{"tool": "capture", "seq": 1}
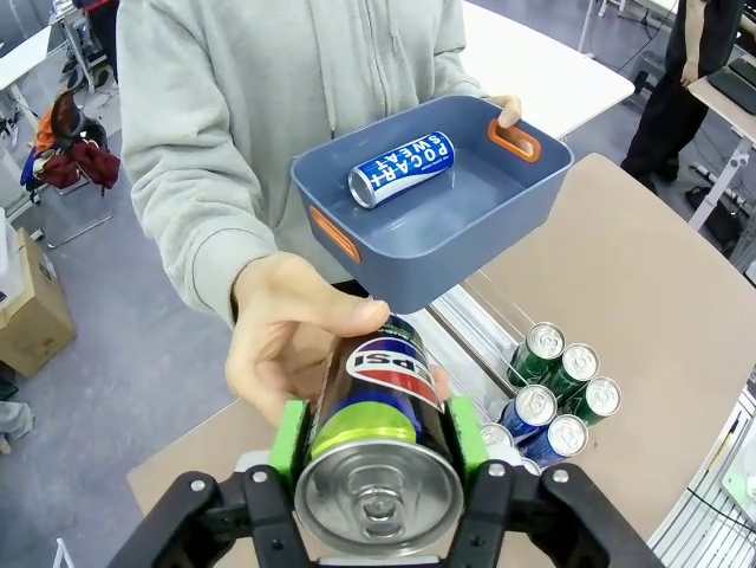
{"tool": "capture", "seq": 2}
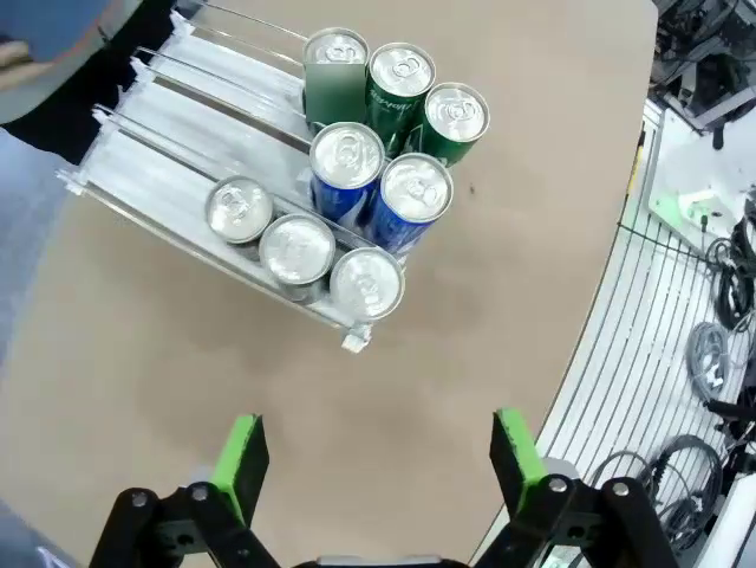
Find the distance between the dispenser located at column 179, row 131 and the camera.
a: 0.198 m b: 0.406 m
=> b
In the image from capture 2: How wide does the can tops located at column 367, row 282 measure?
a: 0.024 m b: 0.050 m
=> b
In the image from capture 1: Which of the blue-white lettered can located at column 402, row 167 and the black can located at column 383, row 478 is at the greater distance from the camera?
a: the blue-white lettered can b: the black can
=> a
